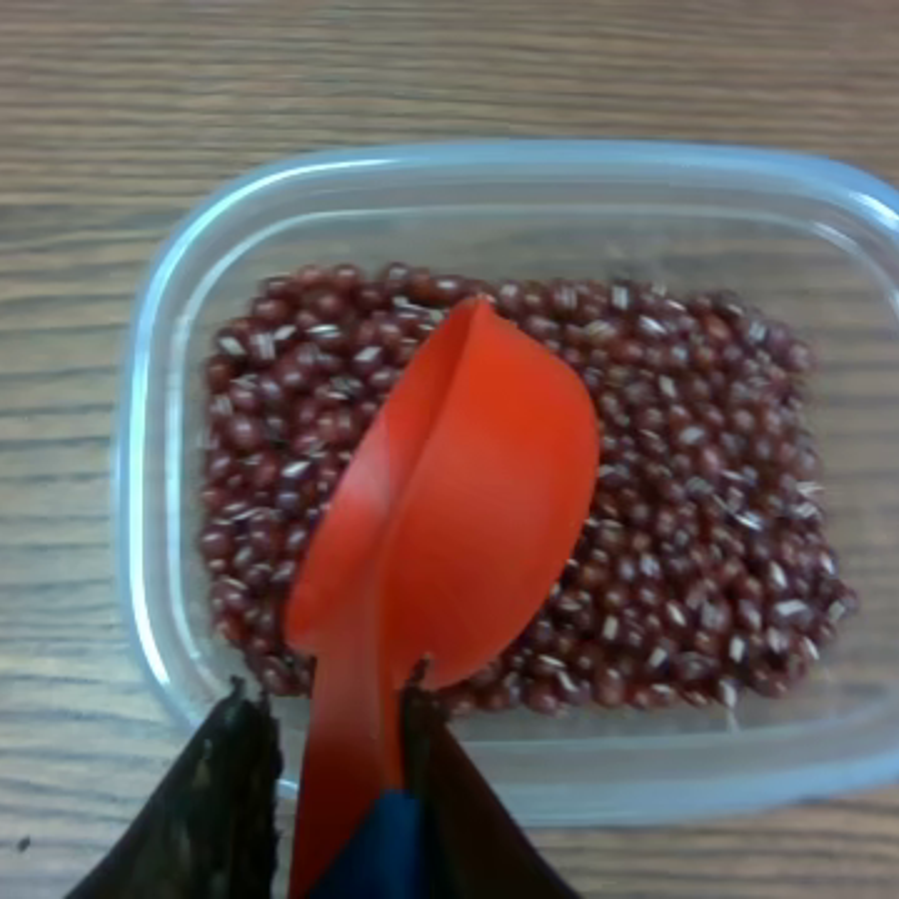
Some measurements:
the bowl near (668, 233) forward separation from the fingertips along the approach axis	15.6 cm
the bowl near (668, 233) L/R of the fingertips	Right
